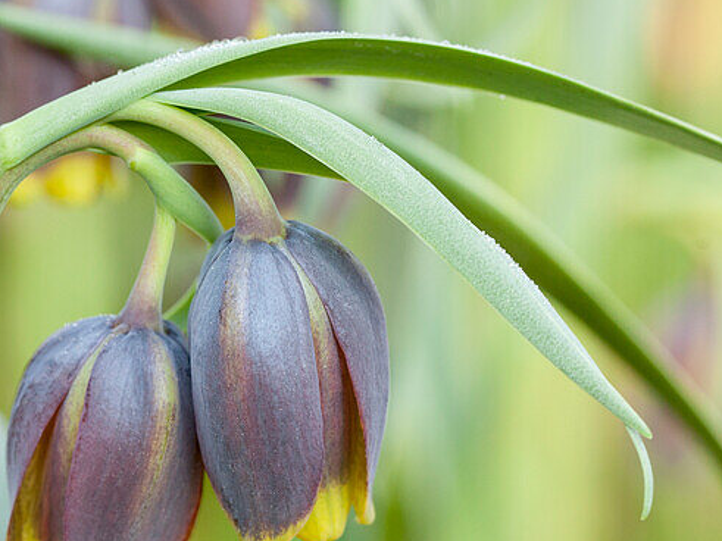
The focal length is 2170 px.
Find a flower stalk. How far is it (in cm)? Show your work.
Pixel: (227, 162)
Endpoints: (146, 99), (286, 231)
Span in the image = √((286 − 146)² + (231 − 99)²) = 192 px
Physical span ≈ 1.8 cm
Depth = focal length × physical span / span in the image = 2170 × 1.8 / 192 = 20.3 cm
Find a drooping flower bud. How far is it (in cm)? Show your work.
Pixel: (287, 384)
Endpoints: (287, 225), (293, 537)
Span in the image = √((293 − 287)² + (537 − 225)²) = 312 px
Physical span ≈ 2.9 cm
Depth = focal length × physical span / span in the image = 2170 × 2.9 / 312 = 20.2 cm
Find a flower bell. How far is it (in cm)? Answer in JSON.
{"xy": [103, 456], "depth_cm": 20.4}
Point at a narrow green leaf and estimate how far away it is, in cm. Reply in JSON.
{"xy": [388, 65], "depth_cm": 20.4}
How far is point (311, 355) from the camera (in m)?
0.200
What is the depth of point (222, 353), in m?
0.198
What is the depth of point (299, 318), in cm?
19.9
